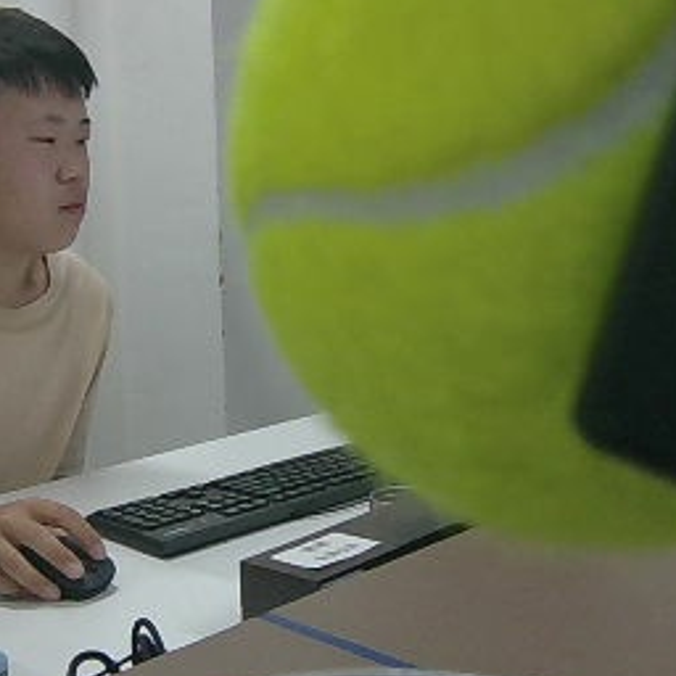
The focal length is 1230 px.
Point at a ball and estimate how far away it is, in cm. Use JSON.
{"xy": [471, 35], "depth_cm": 12.6}
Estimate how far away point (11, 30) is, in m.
1.307
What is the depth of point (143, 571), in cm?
111.4
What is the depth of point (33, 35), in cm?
131.8
